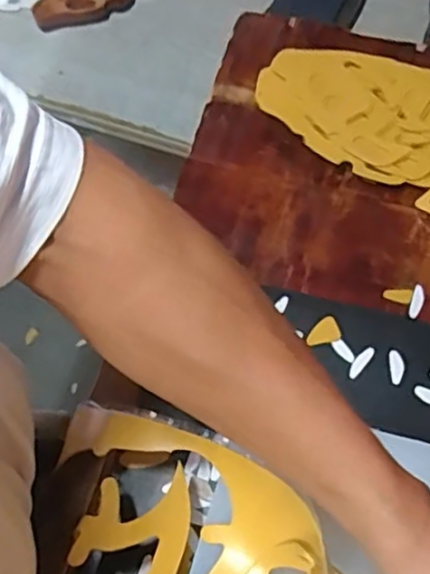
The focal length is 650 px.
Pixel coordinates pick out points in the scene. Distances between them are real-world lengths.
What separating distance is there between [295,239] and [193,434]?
23.0cm

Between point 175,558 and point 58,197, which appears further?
point 175,558

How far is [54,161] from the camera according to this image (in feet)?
1.005

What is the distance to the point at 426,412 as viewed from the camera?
1.729 ft

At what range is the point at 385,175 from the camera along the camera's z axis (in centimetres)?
62.0

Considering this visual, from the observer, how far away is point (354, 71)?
0.672 metres

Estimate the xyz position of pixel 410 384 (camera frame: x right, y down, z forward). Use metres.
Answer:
(0.167, 0.084, 0.539)

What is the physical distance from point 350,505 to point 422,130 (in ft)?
1.413

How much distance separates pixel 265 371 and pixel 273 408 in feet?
0.061

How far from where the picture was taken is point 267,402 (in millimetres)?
310

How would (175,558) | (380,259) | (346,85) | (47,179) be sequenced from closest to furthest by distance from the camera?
(47,179) < (175,558) < (380,259) < (346,85)

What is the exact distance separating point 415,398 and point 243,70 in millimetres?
395

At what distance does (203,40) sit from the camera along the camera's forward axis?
929 millimetres

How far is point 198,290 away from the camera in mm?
311

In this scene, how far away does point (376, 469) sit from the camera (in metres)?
0.301

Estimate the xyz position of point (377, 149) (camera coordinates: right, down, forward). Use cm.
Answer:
(15.2, -12.3, 62.2)

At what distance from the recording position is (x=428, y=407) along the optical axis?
52.8 centimetres

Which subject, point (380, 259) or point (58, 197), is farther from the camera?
point (380, 259)

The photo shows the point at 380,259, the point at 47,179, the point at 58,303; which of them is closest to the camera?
the point at 47,179

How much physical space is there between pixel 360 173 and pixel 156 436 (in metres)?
0.321

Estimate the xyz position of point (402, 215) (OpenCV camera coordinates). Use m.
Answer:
(0.177, -0.064, 0.621)

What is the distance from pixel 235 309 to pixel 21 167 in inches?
4.51
